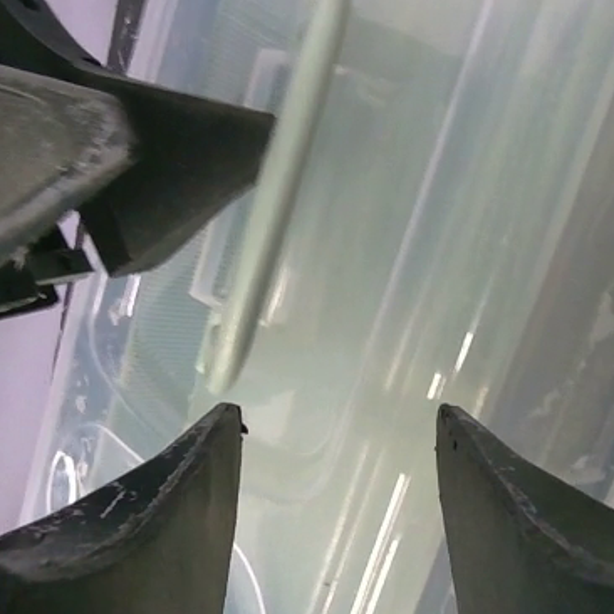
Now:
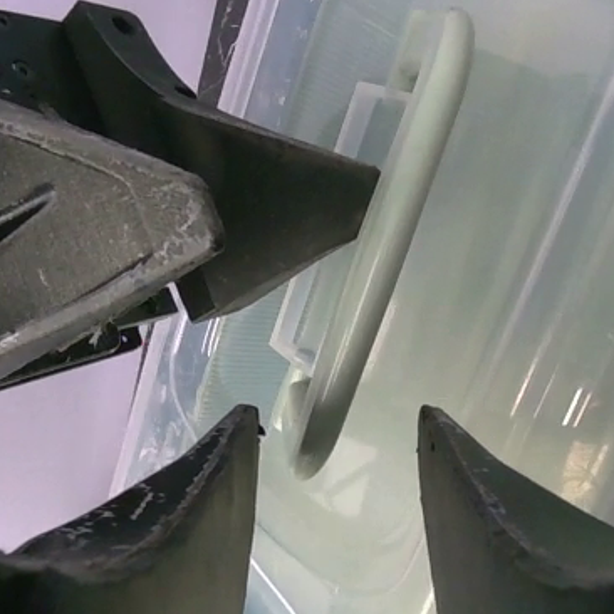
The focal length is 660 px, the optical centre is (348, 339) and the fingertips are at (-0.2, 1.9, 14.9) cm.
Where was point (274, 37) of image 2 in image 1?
[179, 16]
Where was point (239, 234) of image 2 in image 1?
[151, 187]
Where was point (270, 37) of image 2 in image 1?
[176, 17]
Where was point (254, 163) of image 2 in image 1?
[161, 117]
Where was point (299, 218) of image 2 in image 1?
[206, 166]
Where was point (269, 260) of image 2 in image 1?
[180, 208]
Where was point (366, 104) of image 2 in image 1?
[269, 71]
